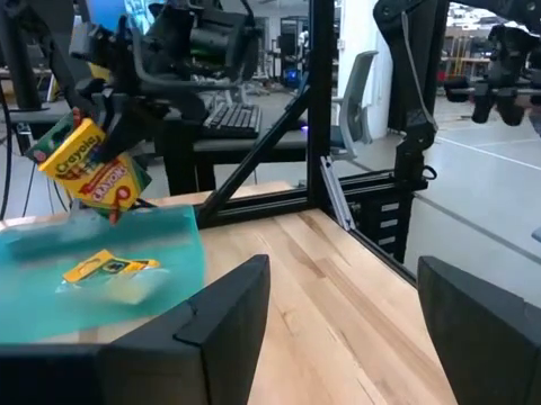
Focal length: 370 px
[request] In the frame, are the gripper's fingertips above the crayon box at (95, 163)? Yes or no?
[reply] No.
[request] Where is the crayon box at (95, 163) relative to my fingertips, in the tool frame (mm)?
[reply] Left 255 mm, down 40 mm, forward 303 mm.
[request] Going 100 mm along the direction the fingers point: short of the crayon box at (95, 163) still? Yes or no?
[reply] Yes.
